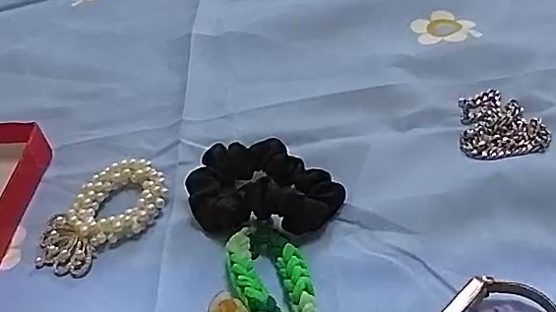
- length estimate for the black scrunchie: 88 mm.
